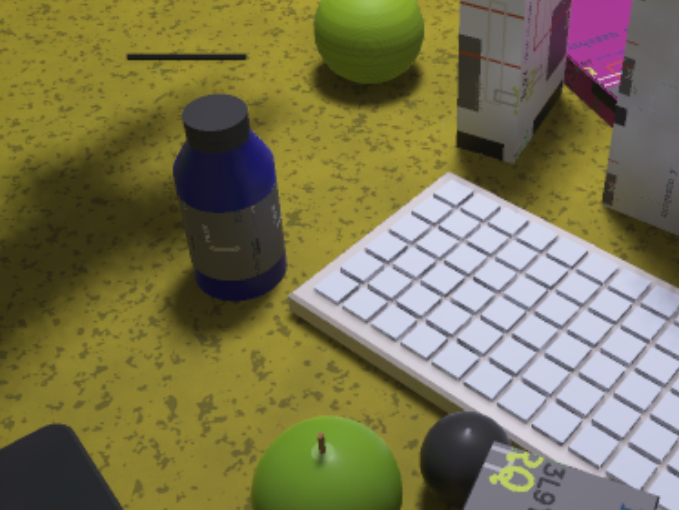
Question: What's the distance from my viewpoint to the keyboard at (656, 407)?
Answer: 0.434 metres

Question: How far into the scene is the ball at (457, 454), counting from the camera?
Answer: 0.400 metres

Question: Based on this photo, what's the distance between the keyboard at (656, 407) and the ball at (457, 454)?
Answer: 0.100 metres

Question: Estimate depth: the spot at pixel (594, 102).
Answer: 0.624 metres

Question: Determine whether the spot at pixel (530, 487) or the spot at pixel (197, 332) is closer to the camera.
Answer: the spot at pixel (530, 487)

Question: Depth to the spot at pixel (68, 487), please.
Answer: 0.439 metres

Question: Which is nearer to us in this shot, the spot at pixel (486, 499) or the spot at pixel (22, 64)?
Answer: the spot at pixel (486, 499)

